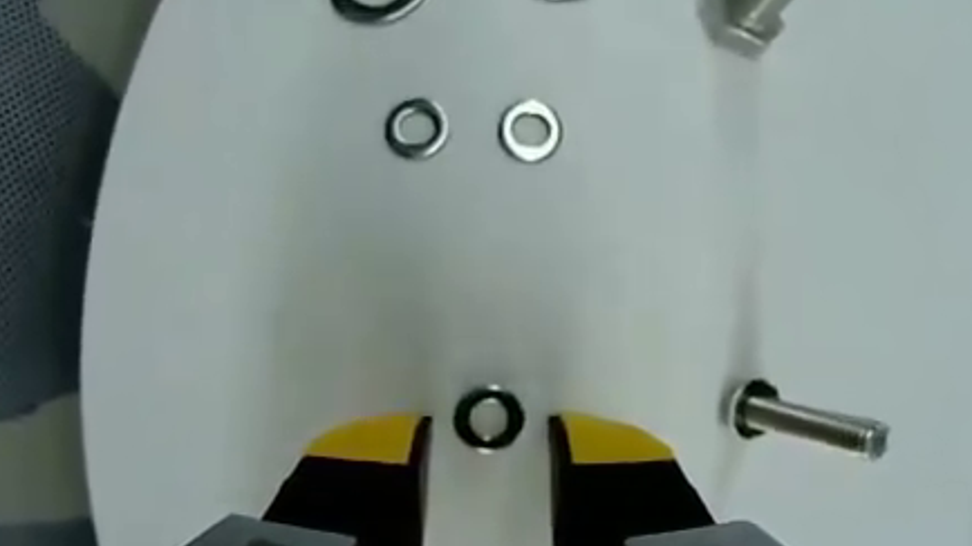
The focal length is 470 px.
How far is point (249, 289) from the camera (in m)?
0.130
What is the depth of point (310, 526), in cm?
6.2
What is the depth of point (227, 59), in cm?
14.7
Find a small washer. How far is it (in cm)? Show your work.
Position in the image: (531, 110)
Edge pixels: (508, 109), (552, 153)
Span in pixels = sqrt((552 - 508)**2 + (153 - 109)**2) = 62 px
Real span ~ 1.9 cm
Depth = focal length * real span / span in pixels = 470 * 1.9 / 62 = 14.4 cm
